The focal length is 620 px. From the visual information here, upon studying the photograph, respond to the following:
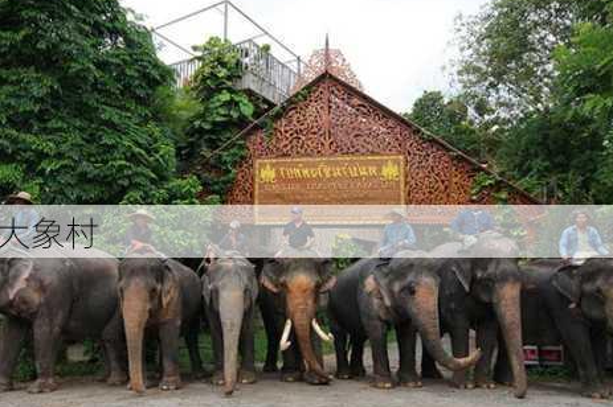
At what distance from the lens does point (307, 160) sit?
1267 centimetres

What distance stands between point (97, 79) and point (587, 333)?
28.5 feet

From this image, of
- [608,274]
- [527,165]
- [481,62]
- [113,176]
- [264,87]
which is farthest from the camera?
[481,62]

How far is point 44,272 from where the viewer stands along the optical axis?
25.4 feet

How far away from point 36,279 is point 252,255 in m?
4.24

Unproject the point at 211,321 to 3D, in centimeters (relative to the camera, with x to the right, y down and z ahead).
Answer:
(-129, 160, 834)

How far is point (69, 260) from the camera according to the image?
27.2 ft

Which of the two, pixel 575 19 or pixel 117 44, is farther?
pixel 575 19

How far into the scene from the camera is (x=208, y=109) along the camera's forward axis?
13.9 meters

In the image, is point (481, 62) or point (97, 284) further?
point (481, 62)

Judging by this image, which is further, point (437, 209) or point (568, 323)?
point (437, 209)

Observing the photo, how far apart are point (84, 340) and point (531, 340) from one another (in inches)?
258

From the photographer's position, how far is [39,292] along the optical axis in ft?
24.9

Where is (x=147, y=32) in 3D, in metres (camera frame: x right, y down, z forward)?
(-3.13, -3.38, 12.30)

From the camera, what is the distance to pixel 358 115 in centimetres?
1273

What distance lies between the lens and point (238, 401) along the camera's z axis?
657 cm

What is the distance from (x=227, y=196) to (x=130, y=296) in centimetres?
571

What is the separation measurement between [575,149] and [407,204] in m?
9.16

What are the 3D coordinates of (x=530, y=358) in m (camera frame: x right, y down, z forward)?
(3.27, 2.28, 9.13)

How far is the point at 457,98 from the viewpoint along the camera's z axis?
25630 mm

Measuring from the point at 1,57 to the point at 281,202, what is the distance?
18.6ft

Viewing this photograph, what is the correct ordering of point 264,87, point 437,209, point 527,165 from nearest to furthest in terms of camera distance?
point 437,209
point 264,87
point 527,165

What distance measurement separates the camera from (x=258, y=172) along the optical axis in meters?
12.8
